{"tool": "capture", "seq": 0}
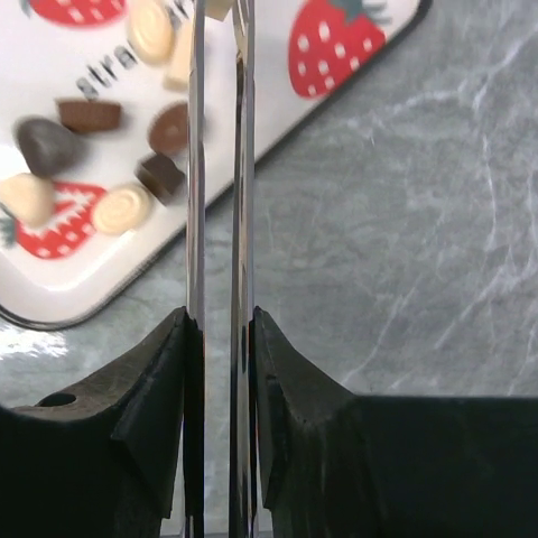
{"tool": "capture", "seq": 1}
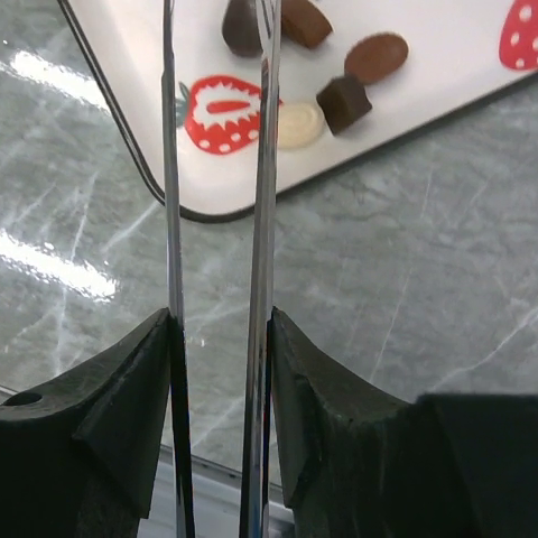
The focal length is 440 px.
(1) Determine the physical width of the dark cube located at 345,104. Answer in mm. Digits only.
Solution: 27
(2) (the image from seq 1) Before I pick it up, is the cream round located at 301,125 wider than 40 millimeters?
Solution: No
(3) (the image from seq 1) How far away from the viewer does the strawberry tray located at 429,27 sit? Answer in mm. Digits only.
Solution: 264
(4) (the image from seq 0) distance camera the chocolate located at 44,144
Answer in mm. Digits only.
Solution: 239
